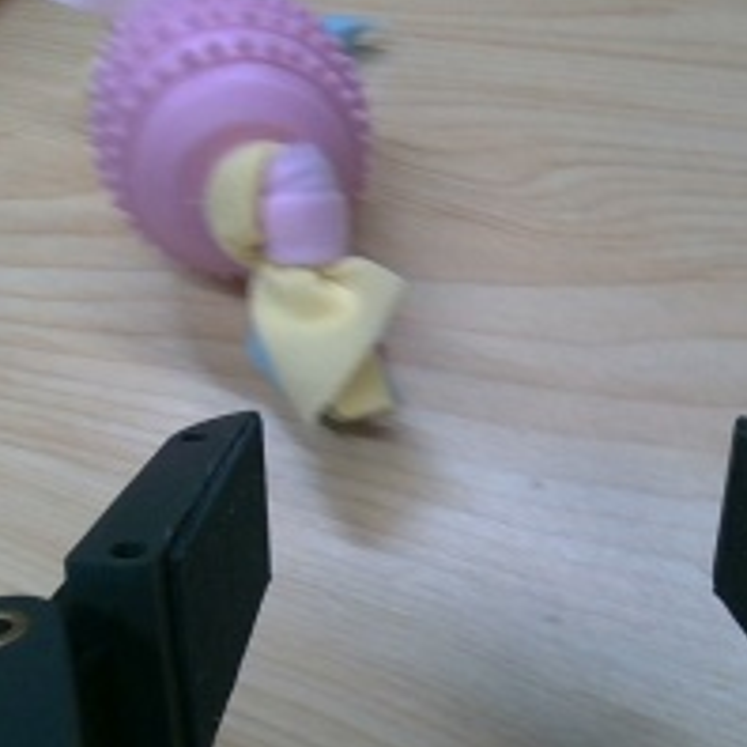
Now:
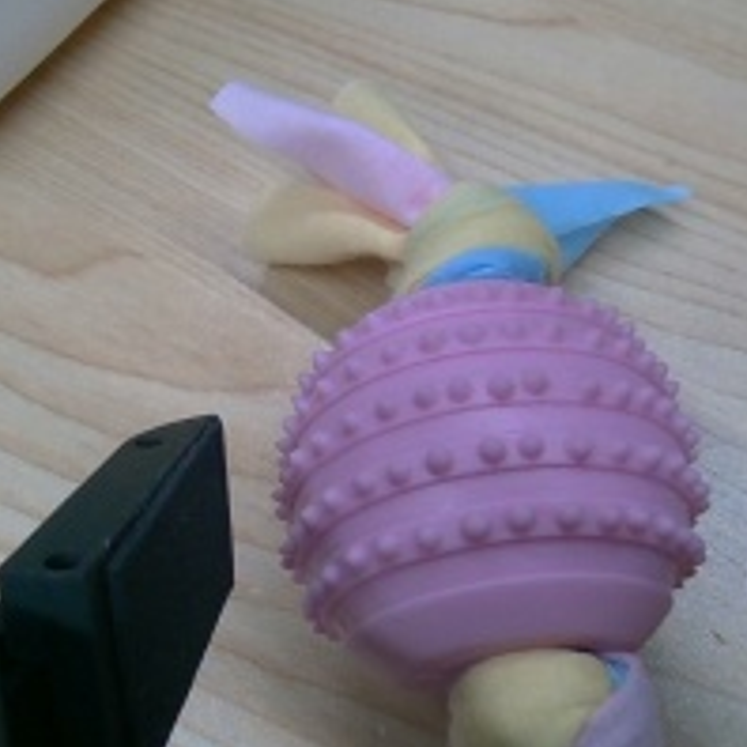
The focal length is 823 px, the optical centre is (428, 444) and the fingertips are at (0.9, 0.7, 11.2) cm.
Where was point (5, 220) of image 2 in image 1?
out of view
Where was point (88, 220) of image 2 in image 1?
out of view
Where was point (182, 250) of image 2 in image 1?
[39, 126]
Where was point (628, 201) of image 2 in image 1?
[341, 28]
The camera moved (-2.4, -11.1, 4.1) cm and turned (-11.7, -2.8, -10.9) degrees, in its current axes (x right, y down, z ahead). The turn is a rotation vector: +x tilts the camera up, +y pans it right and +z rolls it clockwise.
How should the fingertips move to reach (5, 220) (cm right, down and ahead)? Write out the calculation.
Match in image 1: out of view, so can't triangulate
Estimated depth: about 16.9 cm
Right of the camera = (x - centre x) * depth / focal length = (5 - 428) * 16.9 / 823 = -8.7 cm
Down from the camera = (y - centre y) * depth / focal length = (220 - 444) * 16.9 / 823 = -4.6 cm
Offset = (right, down, depth) - fingertips = (-8.7, -4.6, 16.9) - (0.9, 0.7, 11.2) = (-9.6, -5.3, 5.7) cm
Between the fingers? no
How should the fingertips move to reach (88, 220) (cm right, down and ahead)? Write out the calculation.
Match in image 1: out of view, so can't triangulate
Estimated depth: about 16.8 cm
Right of the camera = (x - centre x) * depth / focal length = (88 - 428) * 16.8 / 823 = -6.9 cm
Down from the camera = (y - centre y) * depth / focal length = (220 - 444) * 16.8 / 823 = -4.6 cm
Offset = (right, down, depth) - fingertips = (-6.9, -4.6, 16.8) - (0.9, 0.7, 11.2) = (-7.8, -5.3, 5.6) cm
Between the fingers? no
